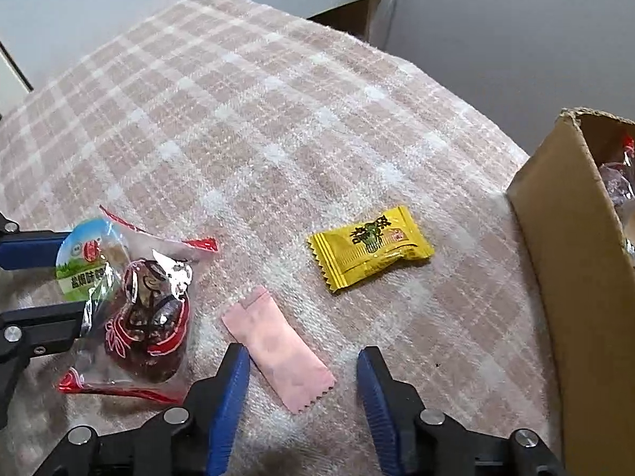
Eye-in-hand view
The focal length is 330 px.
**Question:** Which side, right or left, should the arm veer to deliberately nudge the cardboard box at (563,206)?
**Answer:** right

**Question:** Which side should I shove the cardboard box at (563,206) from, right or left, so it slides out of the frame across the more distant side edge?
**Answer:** right

